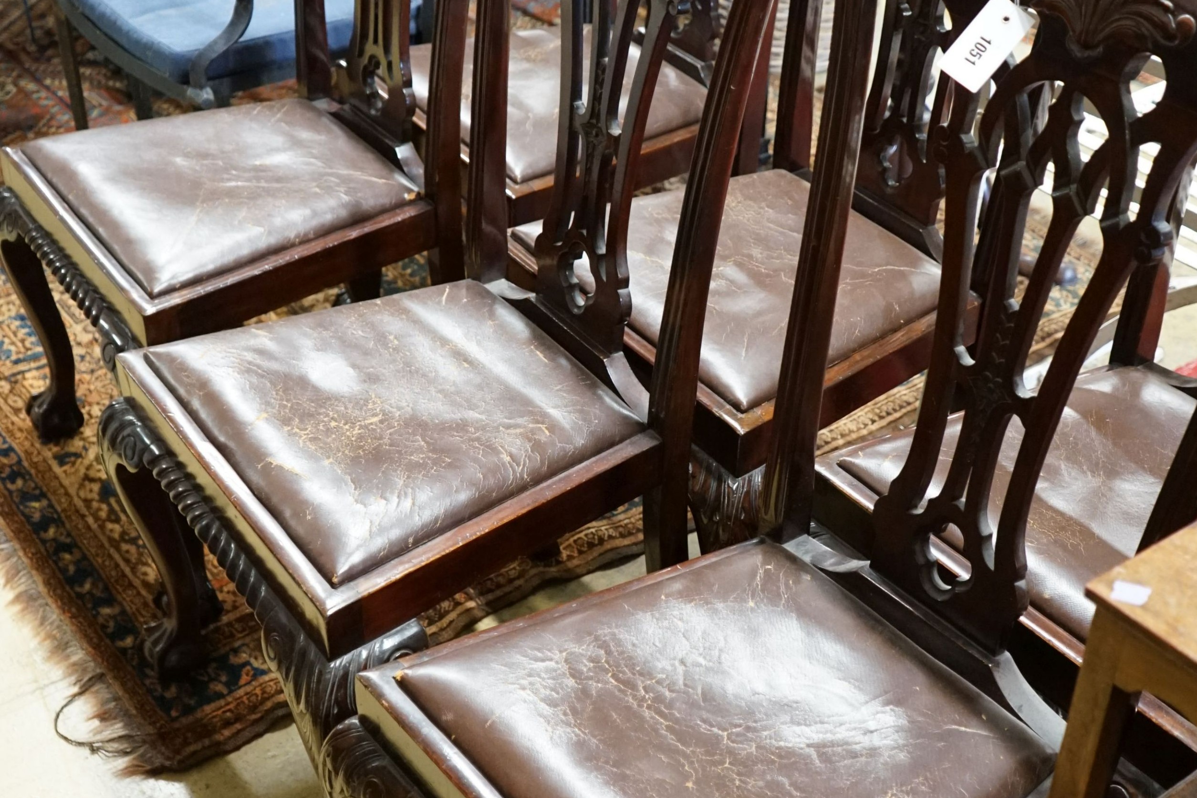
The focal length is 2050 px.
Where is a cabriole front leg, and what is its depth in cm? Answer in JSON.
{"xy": [163, 550], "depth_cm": 221.8}
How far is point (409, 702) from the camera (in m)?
1.794
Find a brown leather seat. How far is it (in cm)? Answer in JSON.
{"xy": [733, 767], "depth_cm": 173.1}
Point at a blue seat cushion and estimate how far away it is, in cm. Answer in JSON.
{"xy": [202, 3], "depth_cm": 284.1}
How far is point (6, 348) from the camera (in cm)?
278.7
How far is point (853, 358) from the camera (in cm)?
215.2
